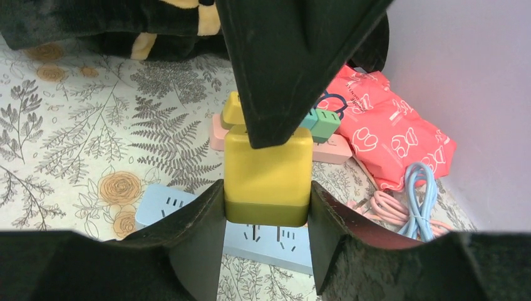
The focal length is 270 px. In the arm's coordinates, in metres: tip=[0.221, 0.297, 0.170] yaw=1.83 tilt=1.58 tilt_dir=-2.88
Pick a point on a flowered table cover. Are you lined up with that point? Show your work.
Flowered table cover: pixel (106, 116)
Going straight down, the gripper lands at: (266, 186)
Offset right in the picture ≈ -0.139 m
Offset up in the picture ≈ 0.158 m
Picture right, in the arm's axes = (cos(yaw), sin(yaw)) = (cos(1.83), sin(1.83)) = (-0.256, 0.967)
Picture up, in the arm's axes = (-sin(yaw), cos(yaw)) = (-0.967, -0.256)
Move = offset right × picture right + offset up × picture up = -0.139 × (-0.256, 0.967) + 0.158 × (-0.967, -0.256) = (-0.117, -0.175) m
Goal = tip + move = (0.221, 0.297) + (-0.117, -0.175) = (0.104, 0.122) m
Length of the move = √((-0.117)² + (-0.175)²) = 0.211 m
Lined up (within 0.02 m)? 0.211 ≥ 0.02, so no
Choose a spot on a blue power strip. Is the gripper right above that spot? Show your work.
Blue power strip: pixel (275, 246)
Going straight down, the gripper lands at: (266, 186)
Offset right in the picture ≈ 0.072 m
Offset up in the picture ≈ 0.029 m, ignoring height (the point only appears below the landing spot because of the viewpoint)
Picture right, in the arm's axes = (cos(yaw), sin(yaw)) = (cos(1.83), sin(1.83)) = (-0.256, 0.967)
Picture up, in the arm's axes = (-sin(yaw), cos(yaw)) = (-0.967, -0.256)
Move = offset right × picture right + offset up × picture up = 0.072 × (-0.256, 0.967) + 0.029 × (-0.967, -0.256) = (-0.046, 0.062) m
Goal = tip + move = (0.221, 0.297) + (-0.046, 0.062) = (0.175, 0.359) m
Length of the move = √((-0.046)² + 0.062²) = 0.077 m
Lined up (within 0.02 m)? 0.077 ≥ 0.02, so no
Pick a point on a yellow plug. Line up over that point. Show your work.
Yellow plug: pixel (268, 172)
Going straight down, the gripper lands at: (266, 186)
Offset right in the picture ≈ -0.011 m
Offset up in the picture ≈ -0.011 m, ignoring height (the point only appears above the landing spot because of the viewpoint)
Picture right, in the arm's axes = (cos(yaw), sin(yaw)) = (cos(1.83), sin(1.83)) = (-0.256, 0.967)
Picture up, in the arm's axes = (-sin(yaw), cos(yaw)) = (-0.967, -0.256)
Move = offset right × picture right + offset up × picture up = -0.011 × (-0.256, 0.967) + (-0.011) × (-0.967, -0.256) = (0.013, -0.008) m
Goal = tip + move = (0.221, 0.297) + (0.013, -0.008) = (0.234, 0.289) m
Length of the move = √(0.013² + (-0.008)²) = 0.015 m
Already lined up (within 0.02 m)? 0.015 < 0.02, so yes
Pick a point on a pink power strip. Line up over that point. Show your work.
Pink power strip: pixel (332, 152)
Going straight down, the gripper lands at: (266, 186)
Offset right in the picture ≈ 0.171 m
Offset up in the picture ≈ 0.192 m
Picture right, in the arm's axes = (cos(yaw), sin(yaw)) = (cos(1.83), sin(1.83)) = (-0.256, 0.967)
Picture up, in the arm's axes = (-sin(yaw), cos(yaw)) = (-0.967, -0.256)
Move = offset right × picture right + offset up × picture up = 0.171 × (-0.256, 0.967) + 0.192 × (-0.967, -0.256) = (-0.229, 0.116) m
Goal = tip + move = (0.221, 0.297) + (-0.229, 0.116) = (-0.008, 0.413) m
Length of the move = √((-0.229)² + 0.116²) = 0.257 m
Already lined up (within 0.02 m)? 0.257 ≥ 0.02, so no
